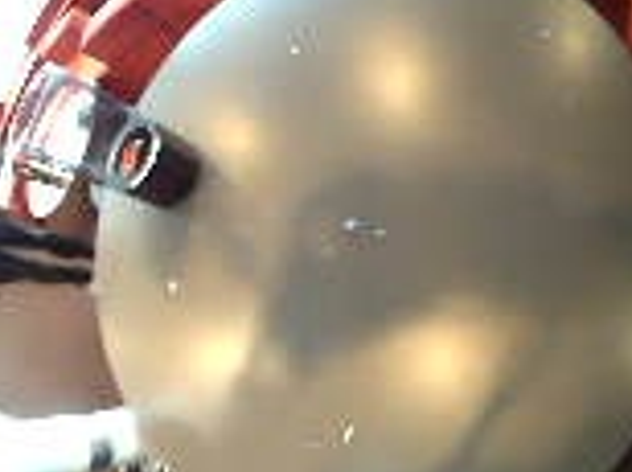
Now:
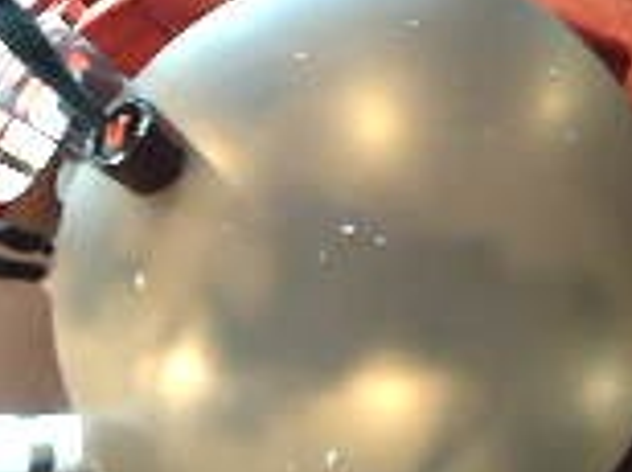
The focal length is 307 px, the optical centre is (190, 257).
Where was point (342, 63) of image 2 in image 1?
[334, 55]
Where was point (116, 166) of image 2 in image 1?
[137, 186]
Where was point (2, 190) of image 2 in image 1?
[39, 204]
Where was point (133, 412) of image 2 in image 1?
[177, 402]
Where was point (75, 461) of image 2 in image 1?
[133, 450]
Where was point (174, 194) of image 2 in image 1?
[193, 202]
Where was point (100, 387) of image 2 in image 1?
[147, 382]
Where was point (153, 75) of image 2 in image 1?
[161, 87]
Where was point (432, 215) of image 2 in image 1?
[430, 201]
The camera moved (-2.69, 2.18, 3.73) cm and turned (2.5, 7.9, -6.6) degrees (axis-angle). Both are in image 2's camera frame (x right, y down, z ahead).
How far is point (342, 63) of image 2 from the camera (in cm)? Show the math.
Match in image 1: (334, 55)
Lens distortion: too large to triangulate
Estimated depth ≈ 32.4 cm
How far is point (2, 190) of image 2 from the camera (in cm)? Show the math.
Match in image 1: (39, 204)
Lens distortion: too large to triangulate
Estimated depth ≈ 164.0 cm
